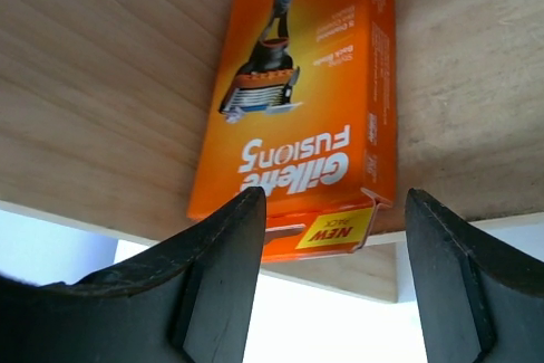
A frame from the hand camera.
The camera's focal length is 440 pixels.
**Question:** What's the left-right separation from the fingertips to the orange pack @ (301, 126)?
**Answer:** 0.5 inches to the left

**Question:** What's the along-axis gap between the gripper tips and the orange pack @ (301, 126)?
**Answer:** 1.8 inches

